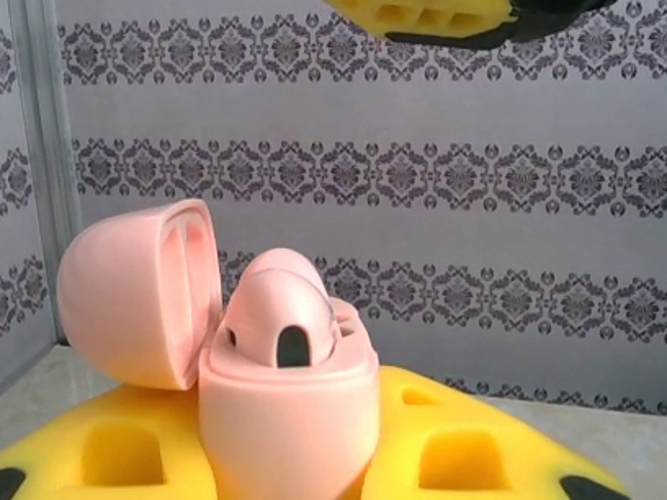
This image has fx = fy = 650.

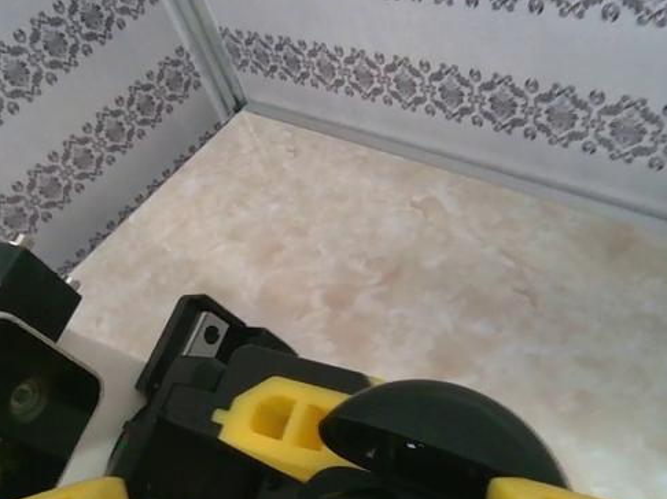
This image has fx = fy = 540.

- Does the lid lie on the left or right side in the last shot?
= right
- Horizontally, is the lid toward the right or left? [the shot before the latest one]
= left
